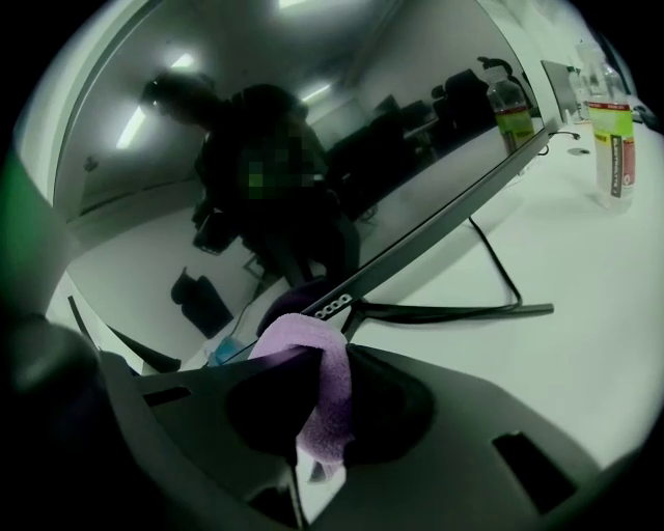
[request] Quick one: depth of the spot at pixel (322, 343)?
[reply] around 0.101 m
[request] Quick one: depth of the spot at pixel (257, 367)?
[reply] around 0.061 m
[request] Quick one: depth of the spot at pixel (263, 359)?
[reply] around 0.074 m
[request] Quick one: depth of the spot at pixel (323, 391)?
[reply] around 0.093 m
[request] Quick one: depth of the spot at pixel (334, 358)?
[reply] around 0.097 m
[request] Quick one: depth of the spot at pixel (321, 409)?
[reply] around 0.090 m
